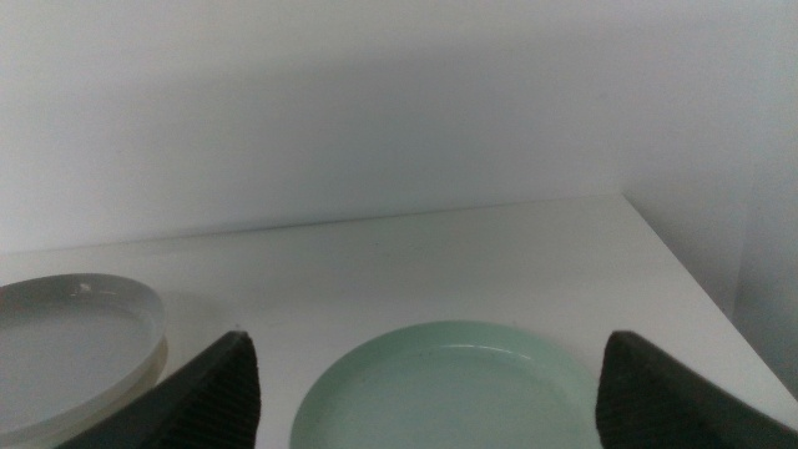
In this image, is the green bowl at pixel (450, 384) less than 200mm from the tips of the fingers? No
